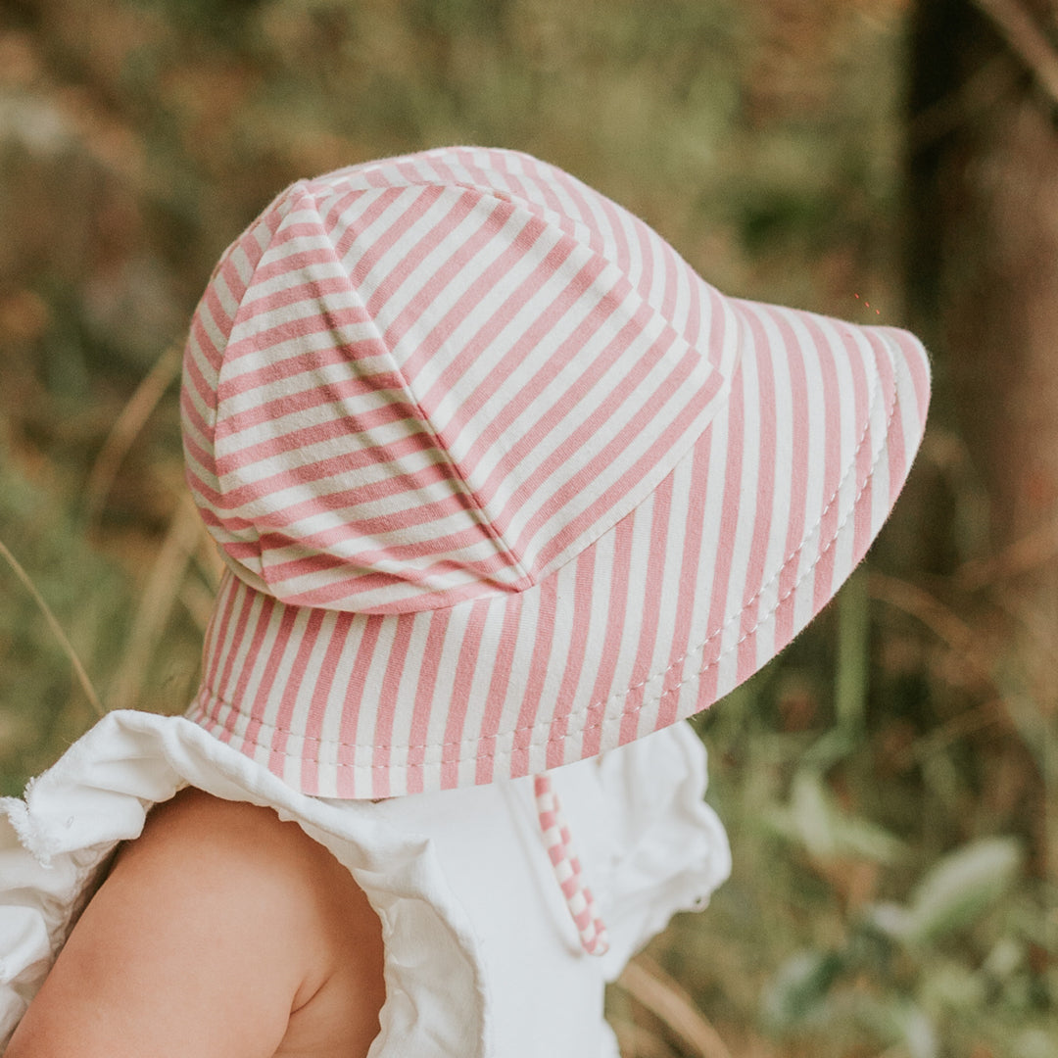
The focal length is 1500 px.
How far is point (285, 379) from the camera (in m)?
0.48
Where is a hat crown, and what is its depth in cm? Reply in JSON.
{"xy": [441, 381], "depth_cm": 47.9}
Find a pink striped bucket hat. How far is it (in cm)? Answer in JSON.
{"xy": [510, 475], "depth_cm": 48.9}
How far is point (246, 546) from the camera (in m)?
0.50
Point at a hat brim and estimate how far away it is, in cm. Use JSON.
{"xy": [602, 601], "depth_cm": 49.5}
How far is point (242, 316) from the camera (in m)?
0.49
